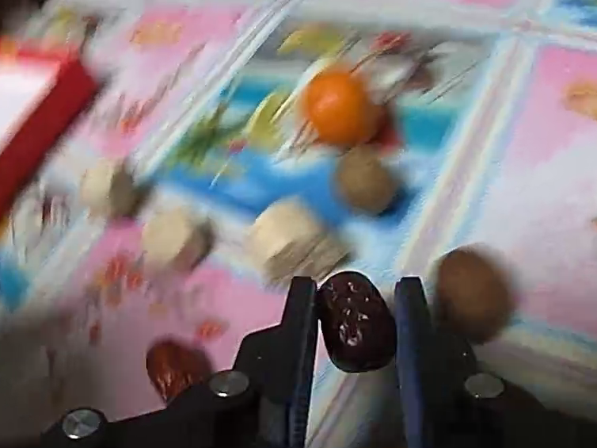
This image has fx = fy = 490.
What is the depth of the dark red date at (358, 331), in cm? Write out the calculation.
True span ≈ 2.6 cm
Edges: (347, 271), (367, 372)
Apparent span = √((367 − 347)² + (372 − 271)²) = 103 px
Depth = focal length × true span ÷ apparent span = 490 × 2.6 ÷ 103 = 12.4 cm
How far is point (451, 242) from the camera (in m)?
0.157
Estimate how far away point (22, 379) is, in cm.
15.6
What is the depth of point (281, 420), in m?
0.074
